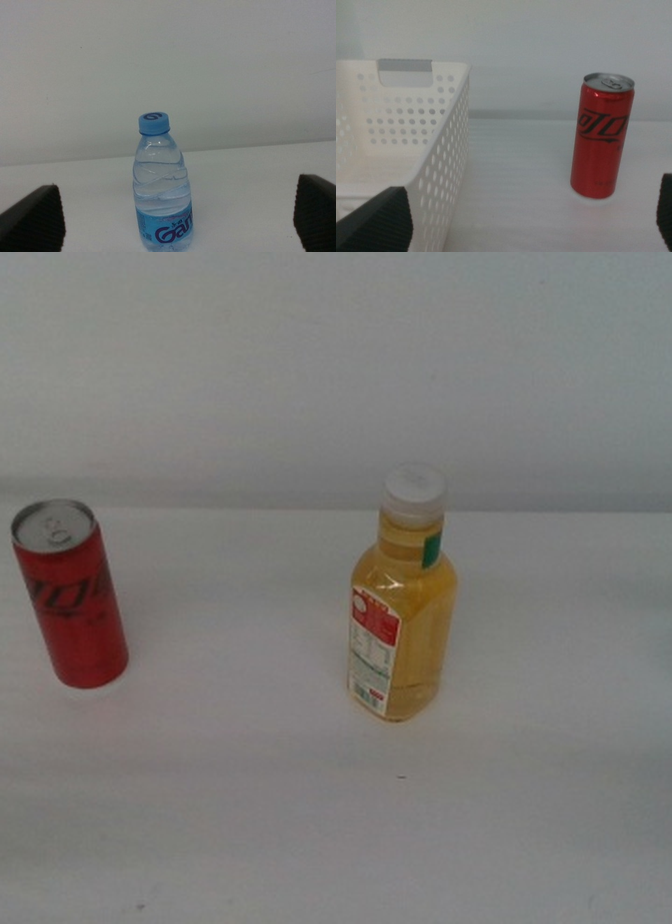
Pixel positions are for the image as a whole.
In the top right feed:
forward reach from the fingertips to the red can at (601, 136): 0.212 m.
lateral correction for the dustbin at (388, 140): Left.
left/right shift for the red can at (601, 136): Right by 0.083 m.
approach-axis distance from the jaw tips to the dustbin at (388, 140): 0.319 m.
